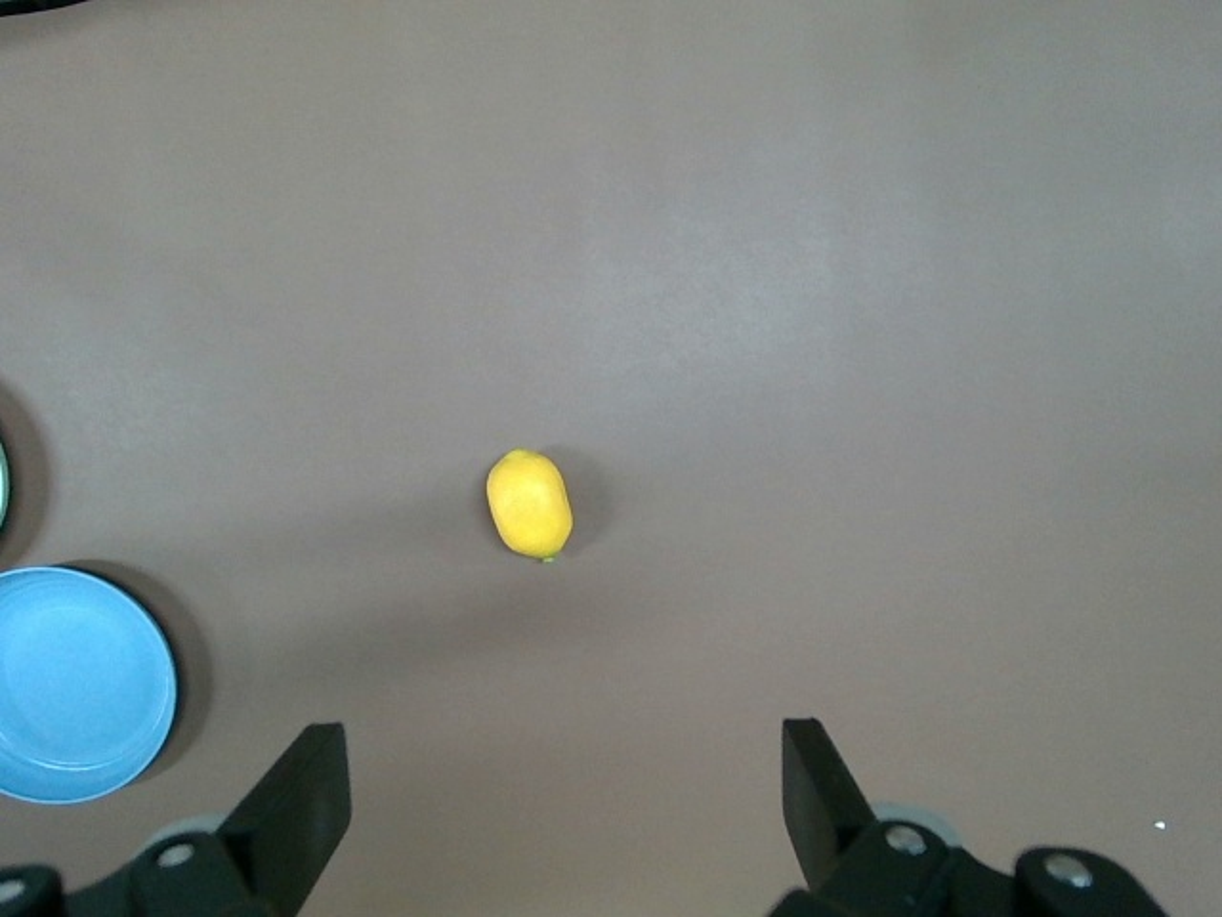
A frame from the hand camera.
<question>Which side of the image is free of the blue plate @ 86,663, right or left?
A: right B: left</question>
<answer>A</answer>
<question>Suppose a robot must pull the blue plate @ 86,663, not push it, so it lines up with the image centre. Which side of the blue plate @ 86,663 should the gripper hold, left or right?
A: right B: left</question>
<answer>A</answer>
